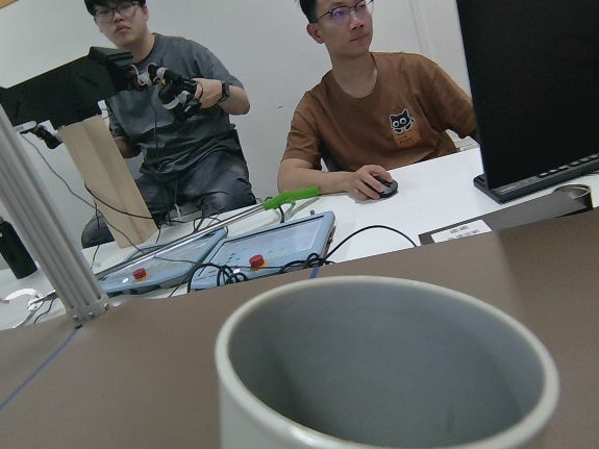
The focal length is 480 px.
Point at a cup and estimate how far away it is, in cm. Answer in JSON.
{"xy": [357, 373], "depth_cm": 16.5}
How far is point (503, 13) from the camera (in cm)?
56.6
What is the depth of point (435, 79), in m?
1.447
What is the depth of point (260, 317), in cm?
14.5
